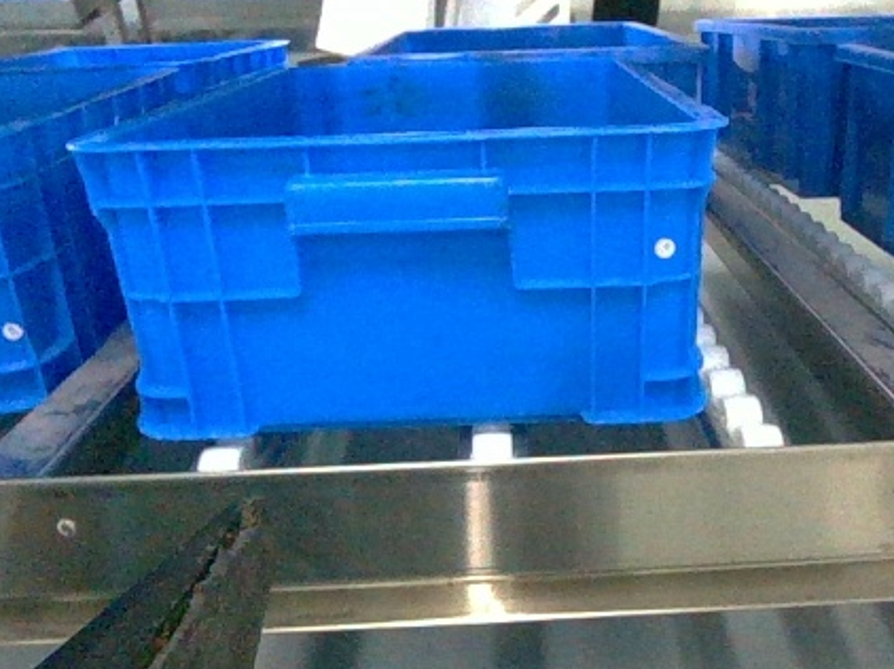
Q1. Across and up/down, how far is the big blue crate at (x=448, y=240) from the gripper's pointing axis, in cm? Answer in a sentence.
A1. It's 5.6 centimeters left and 10.4 centimeters down.

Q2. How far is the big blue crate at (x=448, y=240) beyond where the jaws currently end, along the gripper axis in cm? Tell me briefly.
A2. Approx. 31.2 centimeters.

